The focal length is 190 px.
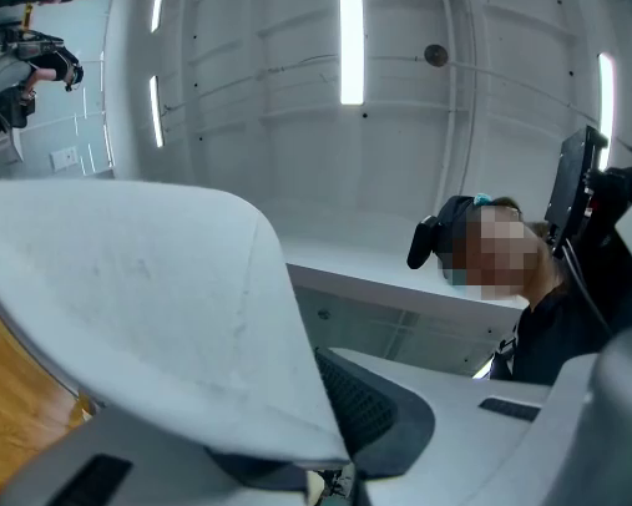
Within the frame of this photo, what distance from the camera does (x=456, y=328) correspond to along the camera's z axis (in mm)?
2321

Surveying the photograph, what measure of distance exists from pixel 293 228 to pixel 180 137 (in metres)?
3.097

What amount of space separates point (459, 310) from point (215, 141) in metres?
3.909

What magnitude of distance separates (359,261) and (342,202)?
1.214 m

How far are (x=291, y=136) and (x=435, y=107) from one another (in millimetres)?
1780

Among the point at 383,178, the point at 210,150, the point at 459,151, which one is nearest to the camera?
the point at 459,151

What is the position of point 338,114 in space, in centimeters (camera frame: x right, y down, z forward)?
(26.4, -166.2, 194.1)

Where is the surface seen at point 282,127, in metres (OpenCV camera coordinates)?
(-0.463, -1.722, 2.287)

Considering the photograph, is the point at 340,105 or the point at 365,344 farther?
the point at 365,344

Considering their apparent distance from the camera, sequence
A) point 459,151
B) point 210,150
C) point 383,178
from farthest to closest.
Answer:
point 210,150, point 383,178, point 459,151

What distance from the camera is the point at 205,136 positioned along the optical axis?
2741 millimetres

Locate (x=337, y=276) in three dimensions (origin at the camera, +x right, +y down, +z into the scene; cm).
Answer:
(15.3, 16.8, 134.8)

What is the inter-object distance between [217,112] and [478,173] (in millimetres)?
3710

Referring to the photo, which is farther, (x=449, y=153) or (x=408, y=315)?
(x=408, y=315)

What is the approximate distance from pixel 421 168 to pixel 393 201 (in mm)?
503

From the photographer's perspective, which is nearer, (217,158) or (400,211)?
(400,211)

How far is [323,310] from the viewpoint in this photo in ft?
8.463

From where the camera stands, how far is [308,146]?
228.2 centimetres

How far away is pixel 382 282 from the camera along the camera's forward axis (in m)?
1.230

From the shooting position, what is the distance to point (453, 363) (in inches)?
102.61

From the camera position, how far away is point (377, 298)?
4.209ft

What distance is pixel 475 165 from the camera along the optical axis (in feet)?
4.724

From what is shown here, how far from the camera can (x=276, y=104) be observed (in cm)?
215.3
